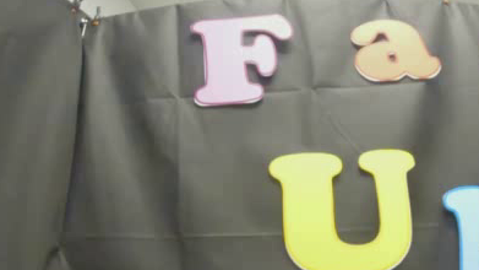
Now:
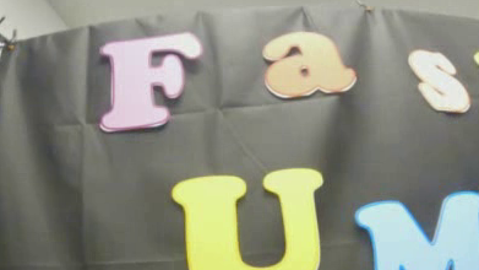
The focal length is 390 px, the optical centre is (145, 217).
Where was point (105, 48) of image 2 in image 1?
[196, 26]
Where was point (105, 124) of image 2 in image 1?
[200, 99]
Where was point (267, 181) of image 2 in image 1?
[362, 160]
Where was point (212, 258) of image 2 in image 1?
[308, 233]
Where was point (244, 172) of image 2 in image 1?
[339, 151]
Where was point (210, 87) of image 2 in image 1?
[301, 68]
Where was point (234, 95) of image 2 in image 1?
[326, 76]
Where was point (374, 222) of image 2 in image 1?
[460, 206]
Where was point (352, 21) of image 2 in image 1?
[431, 12]
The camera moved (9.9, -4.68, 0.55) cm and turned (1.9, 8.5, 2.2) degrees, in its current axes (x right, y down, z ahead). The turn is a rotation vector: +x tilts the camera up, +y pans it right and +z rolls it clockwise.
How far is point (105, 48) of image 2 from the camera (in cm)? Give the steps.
Match in image 1: (196, 26)
Lens distortion: too large to triangulate
Estimated depth ~ 116.7 cm
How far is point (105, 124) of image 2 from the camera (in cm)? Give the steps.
Match in image 1: (200, 99)
Lens distortion: too large to triangulate
Estimated depth ~ 107.3 cm
